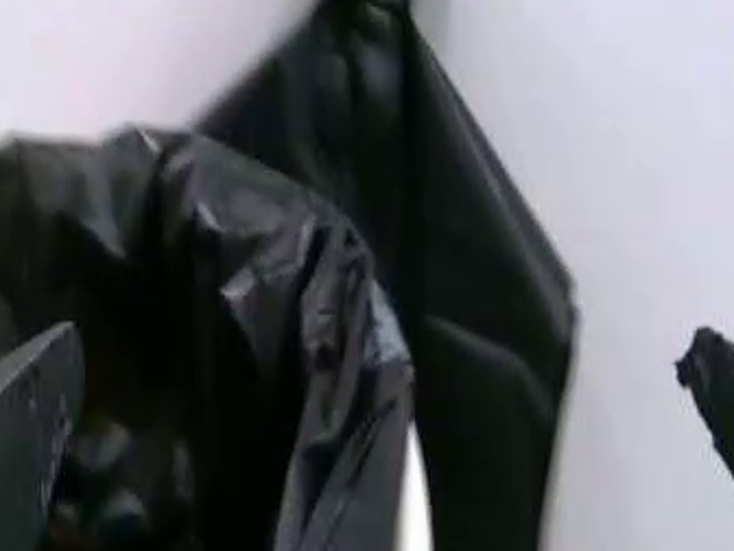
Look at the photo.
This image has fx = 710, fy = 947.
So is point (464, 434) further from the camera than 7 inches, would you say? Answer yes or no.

yes

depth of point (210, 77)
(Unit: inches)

17.5 inches

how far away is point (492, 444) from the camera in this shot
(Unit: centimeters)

37.3 centimeters

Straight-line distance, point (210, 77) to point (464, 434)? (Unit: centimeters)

22.6 centimeters

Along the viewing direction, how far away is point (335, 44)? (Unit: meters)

0.402 meters

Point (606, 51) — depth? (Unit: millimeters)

416 millimeters

